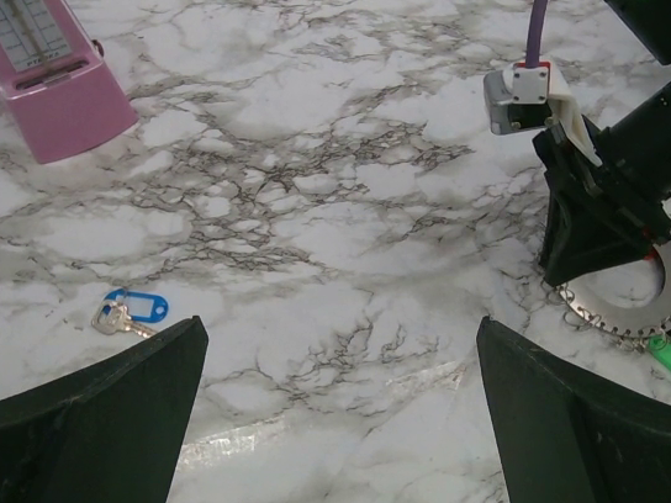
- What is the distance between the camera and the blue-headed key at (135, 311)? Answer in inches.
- 14.8 inches.
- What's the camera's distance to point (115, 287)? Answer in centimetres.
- Point (115, 287) sits about 38.5 centimetres away.
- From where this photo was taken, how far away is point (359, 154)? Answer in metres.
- The depth is 0.467 metres.
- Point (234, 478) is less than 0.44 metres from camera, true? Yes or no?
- Yes.
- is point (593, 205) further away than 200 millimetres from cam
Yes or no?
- Yes.
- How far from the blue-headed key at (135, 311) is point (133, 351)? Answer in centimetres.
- Around 28.2 centimetres.
